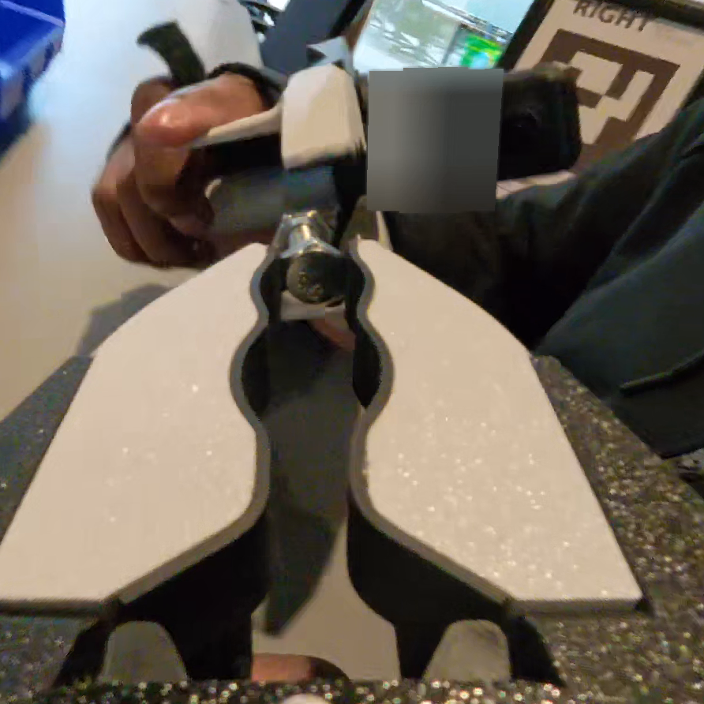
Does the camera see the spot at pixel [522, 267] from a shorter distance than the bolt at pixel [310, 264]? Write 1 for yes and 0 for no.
0

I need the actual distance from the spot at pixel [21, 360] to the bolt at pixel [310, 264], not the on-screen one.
18.3 cm

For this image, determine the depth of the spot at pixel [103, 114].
52.4 cm

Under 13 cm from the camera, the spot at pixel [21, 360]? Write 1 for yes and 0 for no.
0

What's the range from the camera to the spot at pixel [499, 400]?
9.1 cm

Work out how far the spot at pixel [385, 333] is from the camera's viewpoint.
10.2 cm

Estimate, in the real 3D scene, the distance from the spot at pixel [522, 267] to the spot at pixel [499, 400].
38.5 cm

